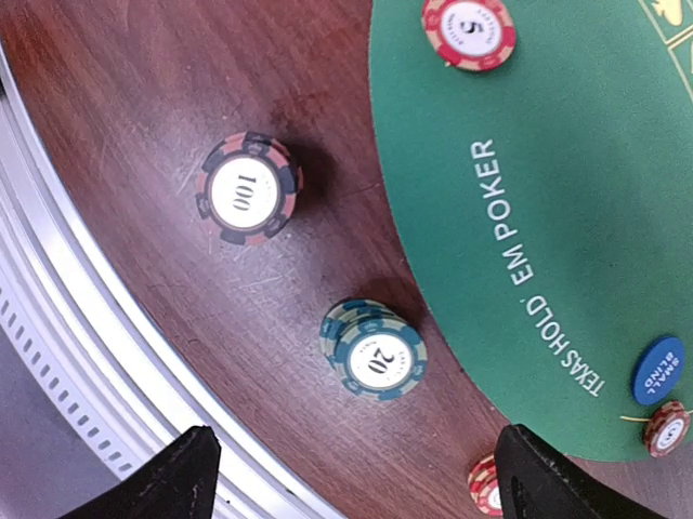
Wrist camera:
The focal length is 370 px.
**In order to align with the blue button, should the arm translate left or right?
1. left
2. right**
2.

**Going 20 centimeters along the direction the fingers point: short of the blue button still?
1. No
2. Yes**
1.

